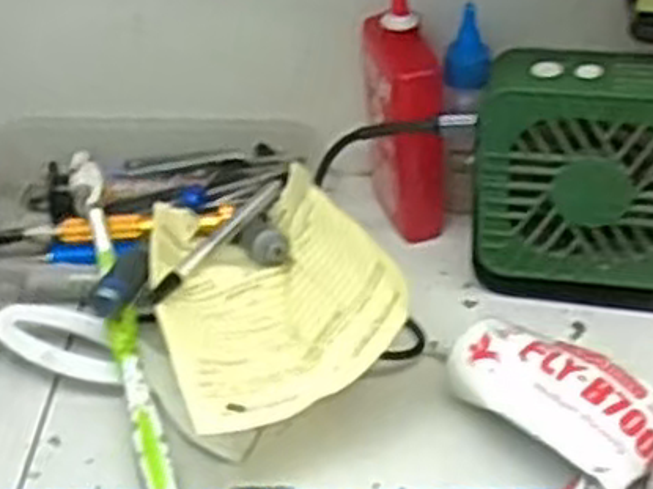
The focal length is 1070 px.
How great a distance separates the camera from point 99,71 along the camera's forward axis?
54.9cm

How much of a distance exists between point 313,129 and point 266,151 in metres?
0.03

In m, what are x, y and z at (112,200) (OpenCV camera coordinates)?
(-0.105, -0.022, 0.535)

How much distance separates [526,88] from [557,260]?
0.281ft

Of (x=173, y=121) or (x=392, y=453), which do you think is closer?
(x=392, y=453)

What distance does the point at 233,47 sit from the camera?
534 millimetres

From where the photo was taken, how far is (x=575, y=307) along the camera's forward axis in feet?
1.61

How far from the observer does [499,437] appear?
1.431 feet

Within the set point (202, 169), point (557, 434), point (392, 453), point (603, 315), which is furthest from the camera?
point (202, 169)

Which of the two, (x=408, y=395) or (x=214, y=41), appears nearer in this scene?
(x=408, y=395)

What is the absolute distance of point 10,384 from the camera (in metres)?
0.48

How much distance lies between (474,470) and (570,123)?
14.7cm

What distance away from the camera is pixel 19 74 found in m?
0.55

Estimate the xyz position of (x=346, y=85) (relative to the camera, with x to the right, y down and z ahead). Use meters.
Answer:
(0.010, -0.078, 0.530)

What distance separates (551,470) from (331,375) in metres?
0.10

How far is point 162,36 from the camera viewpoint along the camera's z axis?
538 mm

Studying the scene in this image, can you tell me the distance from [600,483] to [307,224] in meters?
0.16

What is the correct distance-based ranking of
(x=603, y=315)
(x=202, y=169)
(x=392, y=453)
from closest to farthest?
(x=392, y=453) → (x=603, y=315) → (x=202, y=169)

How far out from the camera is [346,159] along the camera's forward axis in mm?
580

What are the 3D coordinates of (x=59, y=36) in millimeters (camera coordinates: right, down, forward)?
(-132, -103, 540)

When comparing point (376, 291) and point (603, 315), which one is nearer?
point (376, 291)

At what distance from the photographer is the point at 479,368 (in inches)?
16.78

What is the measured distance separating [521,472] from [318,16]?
0.24 meters
